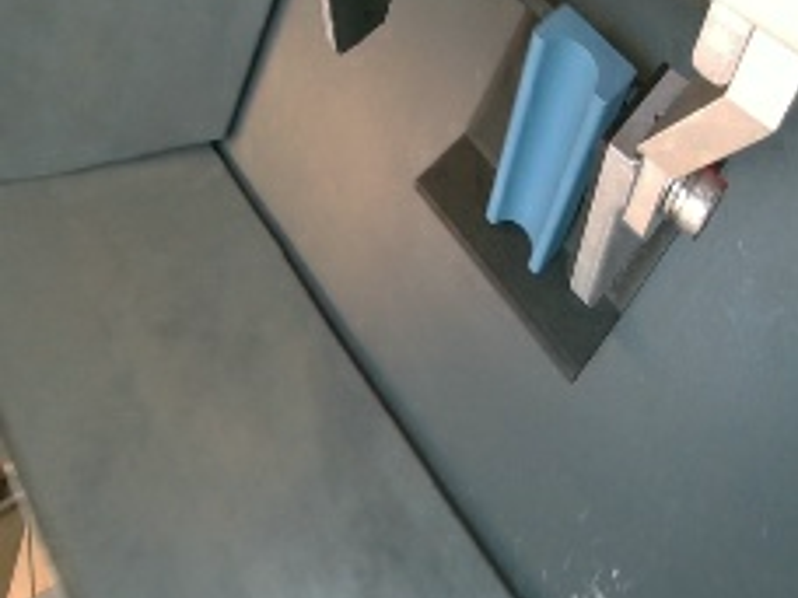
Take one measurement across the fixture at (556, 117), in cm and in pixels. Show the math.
Physical span ≈ 9.9 cm
Endpoints: (508, 222), (596, 31)
Apparent span = √((596 − 508)² + (222 − 31)²) = 210 px
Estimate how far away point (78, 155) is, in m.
0.437
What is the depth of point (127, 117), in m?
0.428
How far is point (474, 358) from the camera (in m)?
0.347
